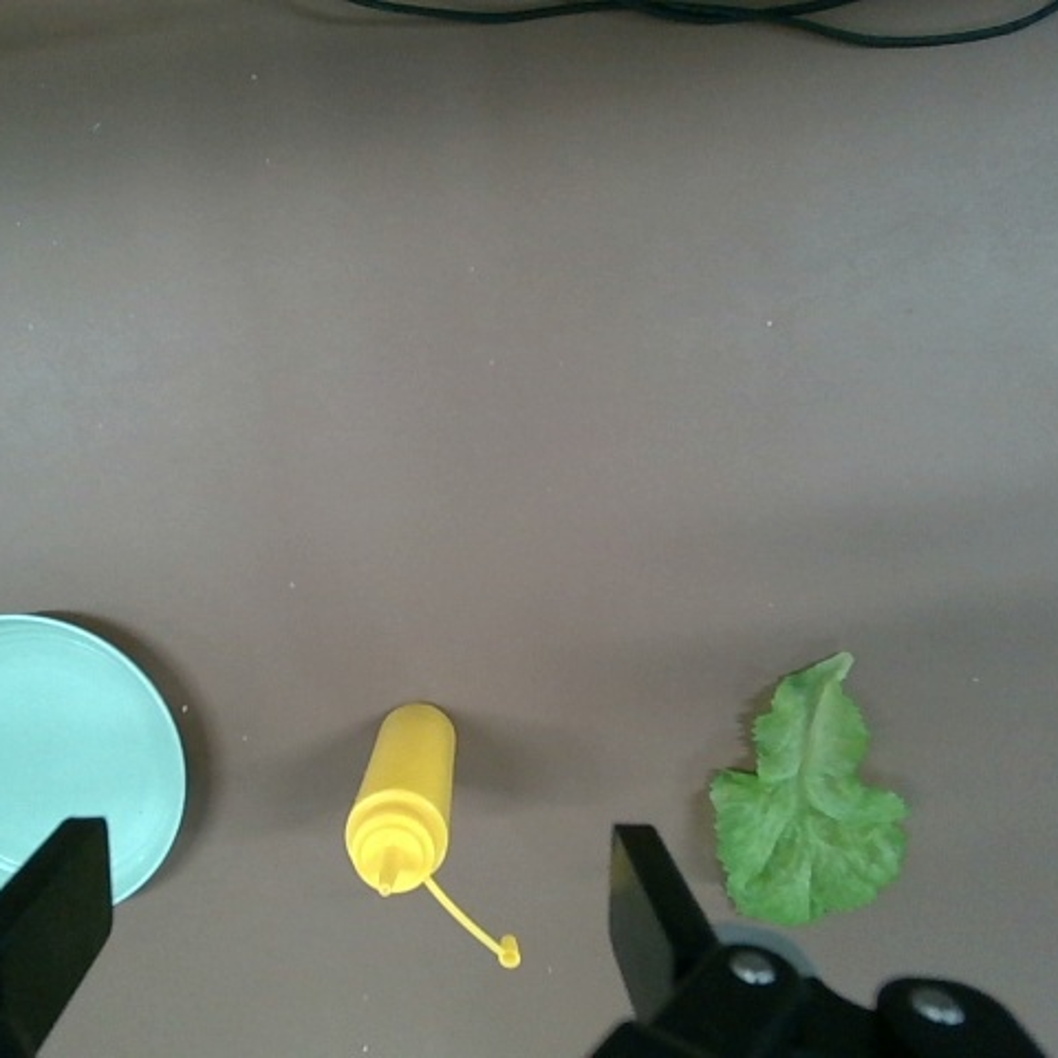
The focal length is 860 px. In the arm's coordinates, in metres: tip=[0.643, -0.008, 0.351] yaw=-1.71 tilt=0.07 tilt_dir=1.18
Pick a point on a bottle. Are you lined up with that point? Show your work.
Bottle: at (397, 827)
Where the gripper would land: (444, 575)
Offset right in the image ≈ -0.015 m
Offset up in the image ≈ -0.092 m
Image right, in the arm's axes = (cos(yaw), sin(yaw)) = (cos(-1.71), sin(-1.71)) = (-0.139, -0.990)
Image up, in the arm's axes = (-sin(yaw), cos(yaw)) = (0.990, -0.139)
Move = offset right · image right + offset up · image up = -0.015 · (-0.139, -0.990) + (-0.092) · (0.990, -0.139) = (-0.089, 0.028) m
Target = tip + move = (0.643, -0.008) + (-0.089, 0.028) = (0.554, 0.020) m
Length of the move = √((-0.089)² + 0.028²) = 0.093 m
Lined up (within 0.02 m)? 0.093 ≥ 0.02, so no
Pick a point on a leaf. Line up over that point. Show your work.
Leaf: at (812, 838)
Where the gripper would land: (444, 575)
Offset right in the image ≈ 0.221 m
Offset up in the image ≈ -0.160 m
Image right, in the arm's axes = (cos(yaw), sin(yaw)) = (cos(-1.71), sin(-1.71)) = (-0.139, -0.990)
Image up, in the arm's axes = (-sin(yaw), cos(yaw)) = (0.990, -0.139)
Move = offset right · image right + offset up · image up = 0.221 · (-0.139, -0.990) + (-0.160) · (0.990, -0.139) = (-0.189, -0.197) m
Target = tip + move = (0.643, -0.008) + (-0.189, -0.197) = (0.454, -0.205) m
Length of the move = √((-0.189)² + (-0.197)²) = 0.273 m
Lined up before moving (within 0.02 m)? 0.273 ≥ 0.02, so no
